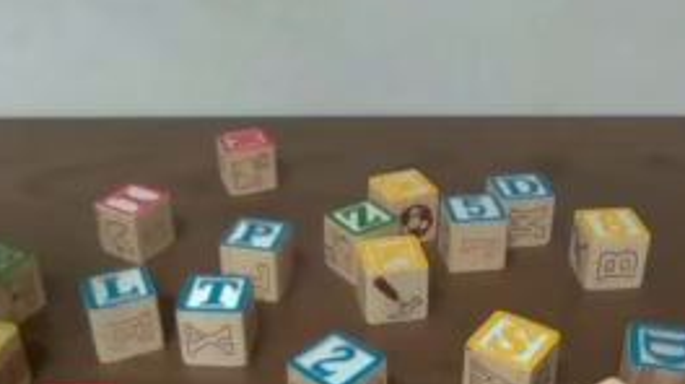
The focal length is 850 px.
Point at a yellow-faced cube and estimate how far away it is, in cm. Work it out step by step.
Pixel: (509, 374)
Opposite edges: (465, 351), (553, 383)
Size in the image = √((553 − 465)² + (383 − 351)²) = 94 px
Physical size ≈ 3.9 cm
Depth = focal length × physical size ÷ size in the image = 850 × 3.9 ÷ 94 = 35.3 cm
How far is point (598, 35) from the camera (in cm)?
59.3
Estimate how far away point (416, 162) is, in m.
0.56
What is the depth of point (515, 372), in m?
0.34
